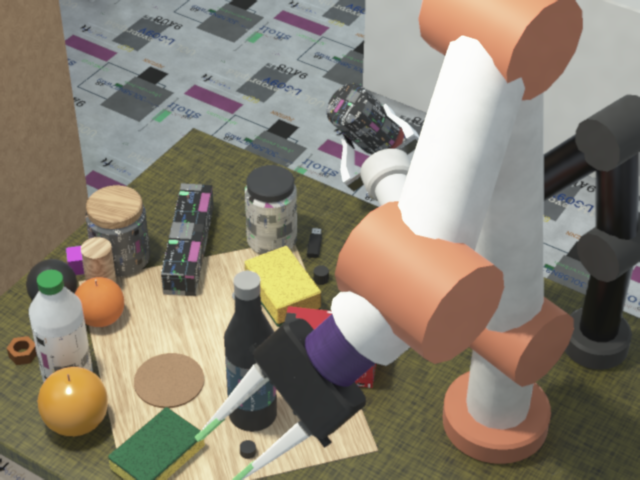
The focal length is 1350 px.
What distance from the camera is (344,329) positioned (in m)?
1.146

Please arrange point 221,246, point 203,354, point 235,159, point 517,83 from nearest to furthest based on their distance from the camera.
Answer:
point 517,83
point 203,354
point 221,246
point 235,159

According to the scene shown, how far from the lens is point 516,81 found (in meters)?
1.157

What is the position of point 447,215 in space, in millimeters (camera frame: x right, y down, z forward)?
(106, -20, 1124)

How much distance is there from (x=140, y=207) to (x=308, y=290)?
248 mm

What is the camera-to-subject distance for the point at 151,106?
3177mm

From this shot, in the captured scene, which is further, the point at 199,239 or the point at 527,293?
the point at 199,239

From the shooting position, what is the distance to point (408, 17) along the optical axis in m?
3.018

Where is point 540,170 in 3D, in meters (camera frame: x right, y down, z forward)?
(0.214, -0.067, 1.311)

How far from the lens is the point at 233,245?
1.883m

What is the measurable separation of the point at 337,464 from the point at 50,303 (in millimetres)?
391

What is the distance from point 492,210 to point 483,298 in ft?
0.720

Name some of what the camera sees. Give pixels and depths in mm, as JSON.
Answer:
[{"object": "coaster", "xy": [169, 380], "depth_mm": 1695}, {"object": "jar", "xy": [271, 209], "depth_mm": 1800}]

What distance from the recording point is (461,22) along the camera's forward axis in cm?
116.1

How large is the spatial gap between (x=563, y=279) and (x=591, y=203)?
0.251 m

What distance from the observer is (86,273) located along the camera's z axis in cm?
177.8

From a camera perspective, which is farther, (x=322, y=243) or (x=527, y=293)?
(x=322, y=243)

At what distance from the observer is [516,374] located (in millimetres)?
1488
